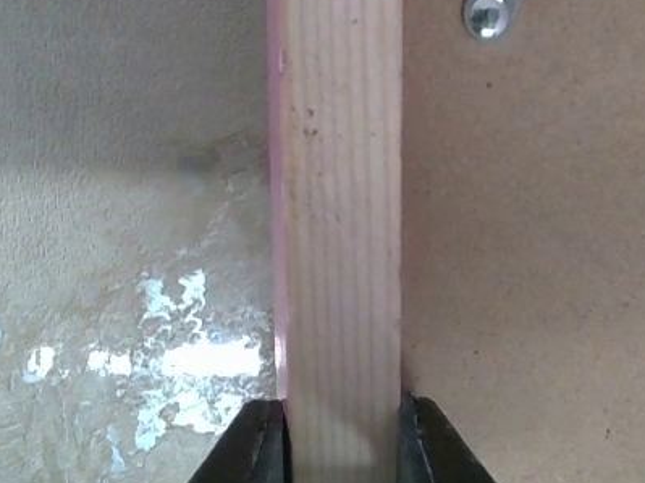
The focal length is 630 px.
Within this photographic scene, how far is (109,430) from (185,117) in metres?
0.080

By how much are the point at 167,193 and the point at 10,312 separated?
4.6cm

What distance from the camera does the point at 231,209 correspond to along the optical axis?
145 millimetres

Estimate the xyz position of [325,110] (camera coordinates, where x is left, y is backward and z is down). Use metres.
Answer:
(0.000, -0.087, -0.018)

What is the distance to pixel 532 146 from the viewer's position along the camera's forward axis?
0.146 metres

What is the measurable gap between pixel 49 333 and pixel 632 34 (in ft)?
0.499

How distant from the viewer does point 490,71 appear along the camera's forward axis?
0.461ft

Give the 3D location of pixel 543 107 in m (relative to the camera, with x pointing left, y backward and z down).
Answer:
(-0.051, -0.144, -0.031)

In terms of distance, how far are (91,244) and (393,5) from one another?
0.301 ft

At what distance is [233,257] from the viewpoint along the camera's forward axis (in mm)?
149

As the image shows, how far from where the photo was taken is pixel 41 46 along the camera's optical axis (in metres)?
0.129

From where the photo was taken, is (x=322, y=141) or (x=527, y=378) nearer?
(x=322, y=141)

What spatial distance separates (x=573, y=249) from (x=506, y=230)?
0.71 inches

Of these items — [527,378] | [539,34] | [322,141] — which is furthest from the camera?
[527,378]

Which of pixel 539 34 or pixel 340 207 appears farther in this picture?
pixel 539 34

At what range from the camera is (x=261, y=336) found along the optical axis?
15.6 centimetres

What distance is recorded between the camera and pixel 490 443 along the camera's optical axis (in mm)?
164

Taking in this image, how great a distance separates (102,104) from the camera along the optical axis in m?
0.134

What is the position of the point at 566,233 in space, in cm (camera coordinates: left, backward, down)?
(-6.0, -15.3, -0.2)

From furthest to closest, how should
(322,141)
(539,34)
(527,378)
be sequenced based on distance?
(527,378) > (539,34) > (322,141)

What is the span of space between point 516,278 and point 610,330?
0.098ft

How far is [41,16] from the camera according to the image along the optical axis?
127 mm

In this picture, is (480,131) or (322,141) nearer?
(322,141)
